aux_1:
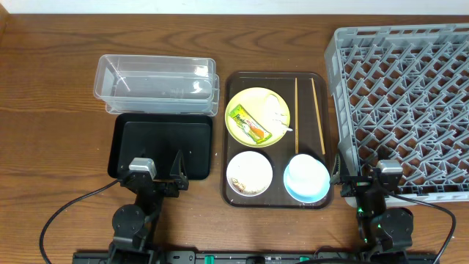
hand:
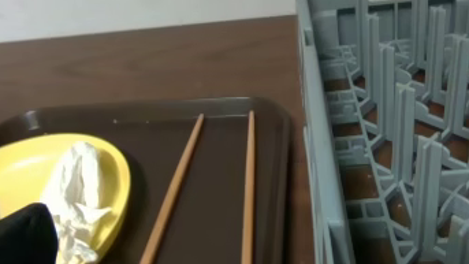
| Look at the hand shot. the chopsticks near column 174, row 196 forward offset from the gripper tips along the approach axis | 7.7 in |
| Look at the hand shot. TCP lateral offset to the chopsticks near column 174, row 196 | Left 2.7 in |
